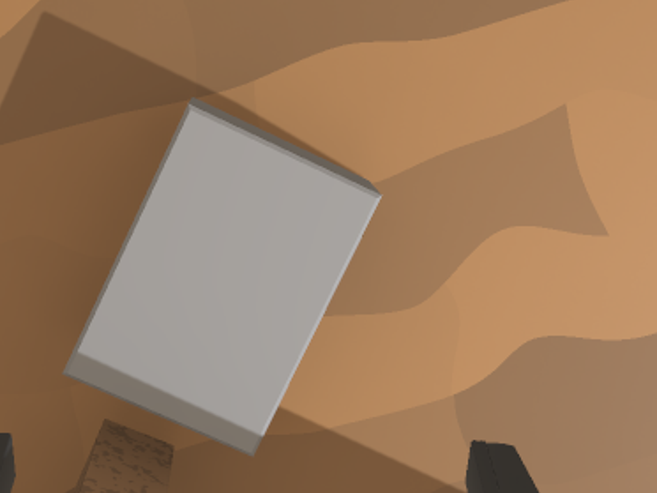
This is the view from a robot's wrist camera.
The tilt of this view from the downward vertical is 12°.
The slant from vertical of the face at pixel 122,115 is 90°.
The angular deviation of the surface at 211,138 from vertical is 90°.
